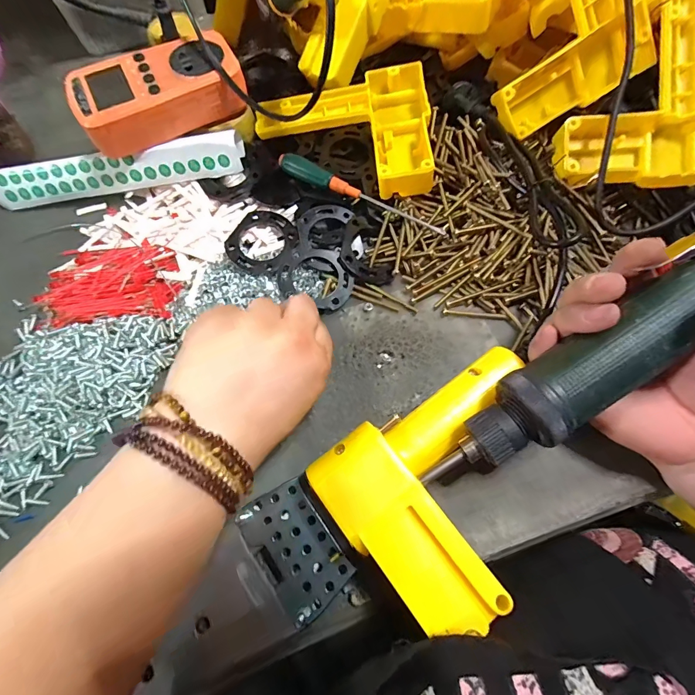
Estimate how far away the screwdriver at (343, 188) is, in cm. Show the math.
Edges: (281, 155), (444, 236)
Physical span parallel to the image plane ≈ 14.9 cm
Apparent span = √((444 - 281)² + (236 - 155)²) = 182 px
Focal length ≈ 370 px
Depth = focal length × physical span / apparent span = 370 × 14.9 / 182 = 30.3 cm
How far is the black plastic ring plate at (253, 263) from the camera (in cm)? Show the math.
Edges: (283, 216), (240, 268)
Physical span parallel to the image plane ≈ 5.5 cm
Apparent span = √((283 - 240)² + (268 - 216)²) = 67 px
Depth = focal length × physical span / apparent span = 370 × 5.5 / 67 = 30.4 cm
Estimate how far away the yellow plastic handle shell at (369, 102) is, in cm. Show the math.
Edges: (255, 128), (428, 128)
Physical span parallel to the image plane ≈ 14.5 cm
Apparent span = 428 - 255 = 173 px
Depth = focal length × physical span / apparent span = 370 × 14.5 / 173 = 31.0 cm
